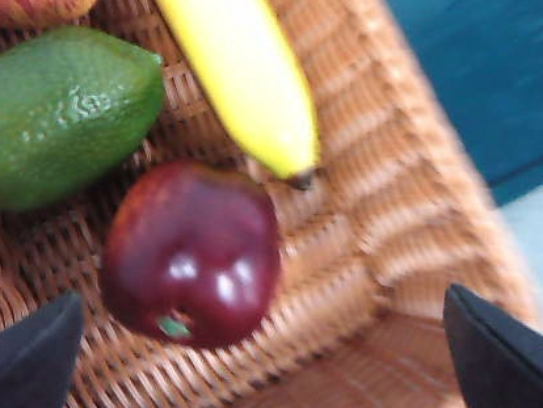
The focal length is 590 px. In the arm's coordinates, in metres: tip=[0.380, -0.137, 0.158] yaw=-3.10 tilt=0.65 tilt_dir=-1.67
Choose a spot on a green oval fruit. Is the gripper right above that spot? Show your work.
Green oval fruit: pixel (47, 116)
Spot straight below the gripper: (245, 316)
Offset right in the picture ≈ -0.066 m
Offset up in the picture ≈ 0.064 m
Picture right, in the arm's axes = (cos(yaw), sin(yaw)) = (cos(-3.10), sin(-3.10)) = (-0.999, -0.042)
Picture up, in the arm's axes = (-sin(yaw), cos(yaw)) = (0.042, -0.999)
Move = offset right × picture right + offset up × picture up = -0.066 × (-0.999, -0.042) + 0.064 × (0.042, -0.999) = (0.069, -0.061) m
Target = tip + move = (0.380, -0.137) + (0.069, -0.061) = (0.449, -0.198) m
Distance to move = √(0.069² + (-0.061)²) = 0.092 m
Lined up (within 0.02 m)? 0.092 ≥ 0.02, so no
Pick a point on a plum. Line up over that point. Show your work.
Plum: pixel (192, 255)
Spot straight below the gripper: (245, 316)
Offset right in the picture ≈ -0.018 m
Offset up in the picture ≈ 0.019 m
Picture right, in the arm's axes = (cos(yaw), sin(yaw)) = (cos(-3.10), sin(-3.10)) = (-0.999, -0.042)
Picture up, in the arm's axes = (-sin(yaw), cos(yaw)) = (0.042, -0.999)
Move = offset right × picture right + offset up × picture up = -0.018 × (-0.999, -0.042) + 0.019 × (0.042, -0.999) = (0.019, -0.018) m
Target = tip + move = (0.380, -0.137) + (0.019, -0.018) = (0.399, -0.155) m
Distance to move = √(0.019² + (-0.018)²) = 0.026 m
Lined up before the move (within 0.02 m)? 0.026 ≥ 0.02, so no
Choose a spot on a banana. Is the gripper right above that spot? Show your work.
Banana: pixel (210, 4)
Spot straight below the gripper: (245, 316)
Offset right in the picture ≈ -0.014 m
Offset up in the picture ≈ 0.116 m
Picture right, in the arm's axes = (cos(yaw), sin(yaw)) = (cos(-3.10), sin(-3.10)) = (-0.999, -0.042)
Picture up, in the arm's axes = (-sin(yaw), cos(yaw)) = (0.042, -0.999)
Move = offset right × picture right + offset up × picture up = -0.014 × (-0.999, -0.042) + 0.116 × (0.042, -0.999) = (0.019, -0.115) m
Target = tip + move = (0.380, -0.137) + (0.019, -0.115) = (0.399, -0.252) m
Distance to move = √(0.019² + (-0.115)²) = 0.117 m
Lined up (within 0.02 m)? 0.117 ≥ 0.02, so no
